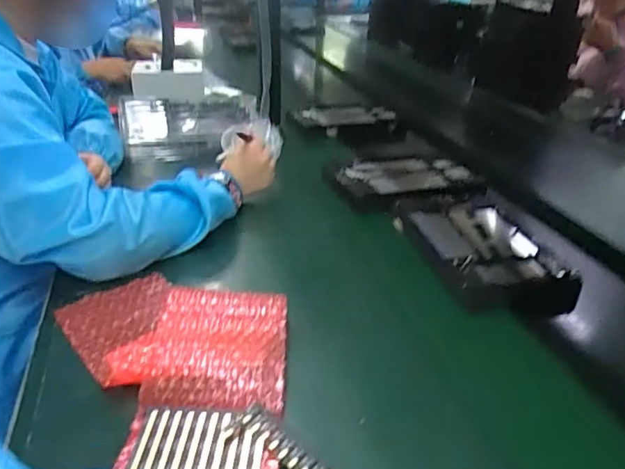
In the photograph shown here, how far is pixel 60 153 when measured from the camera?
0.57 meters

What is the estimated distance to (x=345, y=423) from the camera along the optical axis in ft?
1.62

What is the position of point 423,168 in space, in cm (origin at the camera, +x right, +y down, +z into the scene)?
(19.0, -11.4, 89.3)

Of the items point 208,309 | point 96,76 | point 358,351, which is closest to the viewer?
point 208,309

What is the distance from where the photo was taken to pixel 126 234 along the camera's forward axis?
58.9cm

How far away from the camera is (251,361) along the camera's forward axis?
1.533 ft

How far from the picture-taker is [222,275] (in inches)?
25.17

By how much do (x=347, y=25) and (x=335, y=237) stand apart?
7.183 feet

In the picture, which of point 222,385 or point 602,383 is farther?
point 602,383

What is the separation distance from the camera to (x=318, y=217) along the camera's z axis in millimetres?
790

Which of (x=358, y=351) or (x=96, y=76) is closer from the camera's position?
(x=358, y=351)

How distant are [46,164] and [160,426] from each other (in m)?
0.32

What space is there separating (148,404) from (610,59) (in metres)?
1.58

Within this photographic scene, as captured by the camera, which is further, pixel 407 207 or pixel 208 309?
pixel 407 207

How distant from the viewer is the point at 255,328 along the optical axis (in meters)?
0.50

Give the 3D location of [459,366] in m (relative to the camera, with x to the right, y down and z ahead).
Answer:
(0.147, 0.132, 0.519)

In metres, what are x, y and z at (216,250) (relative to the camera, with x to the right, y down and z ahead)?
(-0.127, 0.022, 0.687)

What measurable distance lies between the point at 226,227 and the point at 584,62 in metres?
1.30

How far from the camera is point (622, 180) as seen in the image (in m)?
1.04

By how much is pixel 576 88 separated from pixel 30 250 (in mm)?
1469

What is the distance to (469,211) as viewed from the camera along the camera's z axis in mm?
743

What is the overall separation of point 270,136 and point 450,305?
473mm

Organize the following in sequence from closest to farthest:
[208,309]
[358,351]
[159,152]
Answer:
[208,309] < [358,351] < [159,152]
